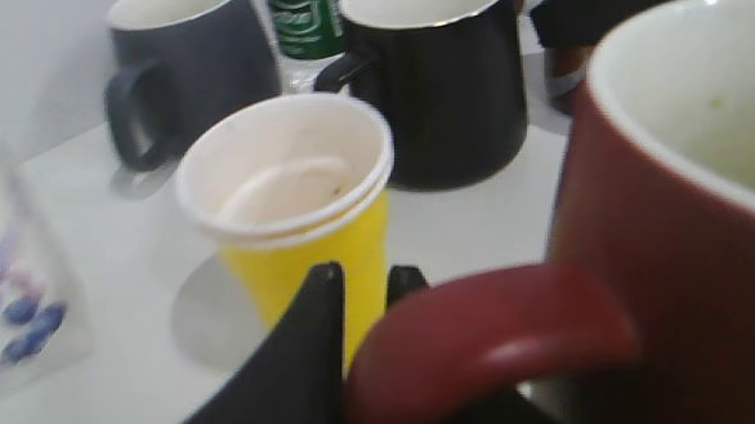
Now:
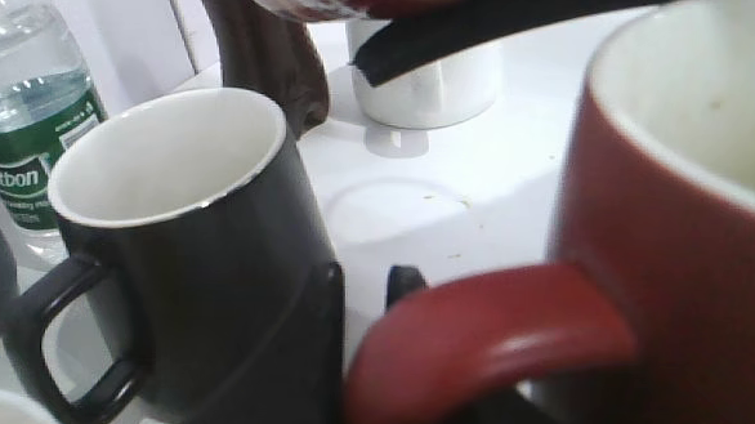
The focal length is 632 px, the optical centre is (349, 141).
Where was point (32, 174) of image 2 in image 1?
[306, 15]
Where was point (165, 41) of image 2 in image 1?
out of view
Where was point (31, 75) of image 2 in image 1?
out of view
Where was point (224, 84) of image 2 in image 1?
out of view
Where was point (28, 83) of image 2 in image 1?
out of view
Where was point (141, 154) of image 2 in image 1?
[389, 1]
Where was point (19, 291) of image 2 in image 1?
hidden
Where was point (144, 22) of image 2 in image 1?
out of view
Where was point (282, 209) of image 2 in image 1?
[498, 39]
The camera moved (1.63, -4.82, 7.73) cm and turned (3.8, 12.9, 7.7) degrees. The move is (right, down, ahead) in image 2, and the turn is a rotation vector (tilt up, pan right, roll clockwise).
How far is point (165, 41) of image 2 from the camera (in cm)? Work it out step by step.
Match in image 1: out of view, so can't triangulate
Depth ≈ 38.1 cm
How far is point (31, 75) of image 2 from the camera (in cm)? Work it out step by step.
Match in image 1: out of view, so can't triangulate
Depth ≈ 23.6 cm
